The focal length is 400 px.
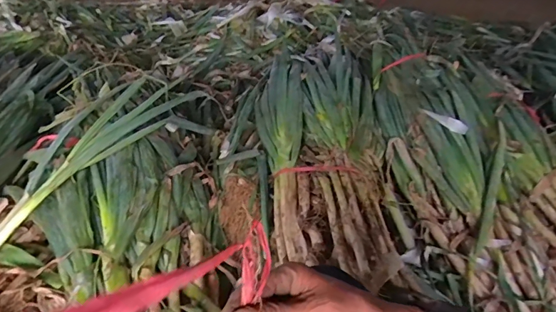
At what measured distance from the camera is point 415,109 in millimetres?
1182

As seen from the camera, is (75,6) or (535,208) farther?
(75,6)

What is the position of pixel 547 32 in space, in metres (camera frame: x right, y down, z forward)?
(1.119, -0.513, 1.649)

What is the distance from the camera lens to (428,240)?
100.2 centimetres

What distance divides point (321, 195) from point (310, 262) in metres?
0.164

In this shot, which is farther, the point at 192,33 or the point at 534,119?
the point at 192,33

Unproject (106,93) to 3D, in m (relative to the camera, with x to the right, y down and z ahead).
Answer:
(-0.466, -0.170, 1.081)

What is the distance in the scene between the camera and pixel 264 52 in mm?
1931

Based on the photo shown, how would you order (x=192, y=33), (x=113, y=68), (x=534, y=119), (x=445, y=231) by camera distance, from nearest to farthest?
(x=445, y=231) < (x=113, y=68) < (x=534, y=119) < (x=192, y=33)

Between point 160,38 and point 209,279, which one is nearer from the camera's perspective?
point 209,279

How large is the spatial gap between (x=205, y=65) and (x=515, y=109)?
1303mm

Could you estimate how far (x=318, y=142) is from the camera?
1016 millimetres

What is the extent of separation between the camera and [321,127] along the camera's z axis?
105.4 centimetres

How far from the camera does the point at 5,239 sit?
895 mm

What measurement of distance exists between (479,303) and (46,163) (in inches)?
42.91

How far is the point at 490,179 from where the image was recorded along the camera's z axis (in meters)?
1.057

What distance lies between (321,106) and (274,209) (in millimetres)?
324

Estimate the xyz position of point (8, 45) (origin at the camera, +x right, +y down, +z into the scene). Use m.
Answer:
(-1.120, -0.461, 1.655)

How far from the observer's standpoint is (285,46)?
1904mm

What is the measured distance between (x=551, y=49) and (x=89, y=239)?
171.8 cm

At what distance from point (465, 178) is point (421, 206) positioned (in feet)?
0.485

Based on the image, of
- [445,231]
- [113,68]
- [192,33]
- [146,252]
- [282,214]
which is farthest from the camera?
[192,33]

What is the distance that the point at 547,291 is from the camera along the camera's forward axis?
90.3 centimetres
